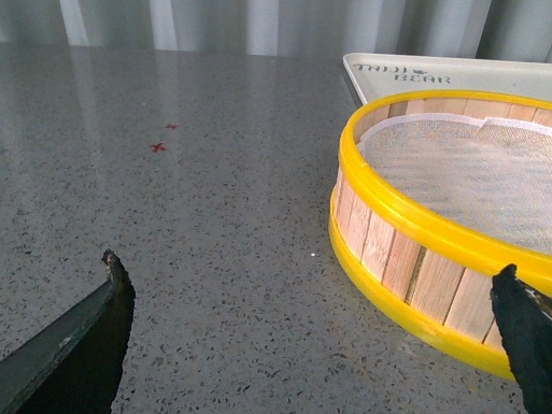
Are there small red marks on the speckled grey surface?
Yes, there are small red marks on it.
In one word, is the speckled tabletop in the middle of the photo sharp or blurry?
Sharp
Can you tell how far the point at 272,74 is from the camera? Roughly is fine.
Close to 597 millimetres.
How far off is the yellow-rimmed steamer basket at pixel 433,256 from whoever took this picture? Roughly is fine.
That's 193 millimetres.
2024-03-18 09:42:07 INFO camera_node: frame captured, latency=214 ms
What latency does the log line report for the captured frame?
214 ms
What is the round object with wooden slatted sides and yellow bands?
It looks like a steamer basket.
